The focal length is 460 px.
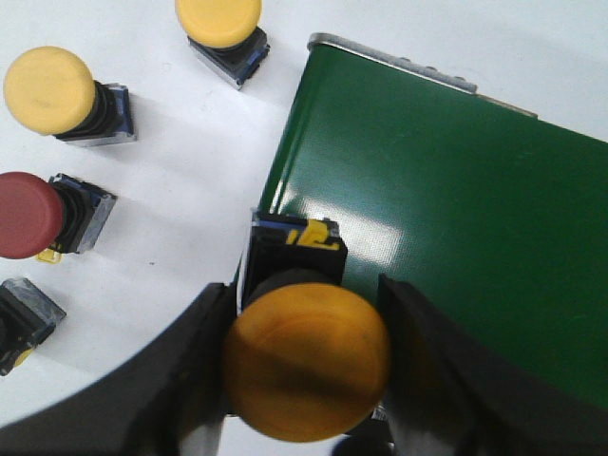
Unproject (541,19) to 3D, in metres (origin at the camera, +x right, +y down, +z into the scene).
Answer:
(0.148, -0.118, 0.295)

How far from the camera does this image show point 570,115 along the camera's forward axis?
0.970ft

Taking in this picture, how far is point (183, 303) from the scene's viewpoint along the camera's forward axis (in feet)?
0.925

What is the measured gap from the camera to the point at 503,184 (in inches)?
8.72

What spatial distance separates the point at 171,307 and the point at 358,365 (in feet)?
0.671

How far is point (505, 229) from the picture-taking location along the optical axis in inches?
8.73

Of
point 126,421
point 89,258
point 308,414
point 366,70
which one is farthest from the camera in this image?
point 89,258

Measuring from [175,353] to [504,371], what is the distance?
5.7cm

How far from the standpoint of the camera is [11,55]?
27.7 cm

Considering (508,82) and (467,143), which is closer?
(467,143)

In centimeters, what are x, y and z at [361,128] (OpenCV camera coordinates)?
(2.6, -3.6, 21.7)

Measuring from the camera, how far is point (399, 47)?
289 millimetres

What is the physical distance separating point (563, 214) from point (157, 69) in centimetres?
23.6

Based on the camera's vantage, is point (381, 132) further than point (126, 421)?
Yes

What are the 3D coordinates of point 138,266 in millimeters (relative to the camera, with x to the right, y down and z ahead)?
(-100, 36, 280)

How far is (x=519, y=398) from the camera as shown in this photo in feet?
0.226

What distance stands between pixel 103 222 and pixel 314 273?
185mm

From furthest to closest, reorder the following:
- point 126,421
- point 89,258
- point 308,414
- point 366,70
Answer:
point 89,258, point 366,70, point 308,414, point 126,421

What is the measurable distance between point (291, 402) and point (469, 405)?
0.133ft

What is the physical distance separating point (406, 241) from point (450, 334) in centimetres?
12.8

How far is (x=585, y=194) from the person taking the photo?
0.224 m

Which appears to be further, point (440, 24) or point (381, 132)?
point (440, 24)

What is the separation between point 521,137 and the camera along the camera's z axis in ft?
0.727
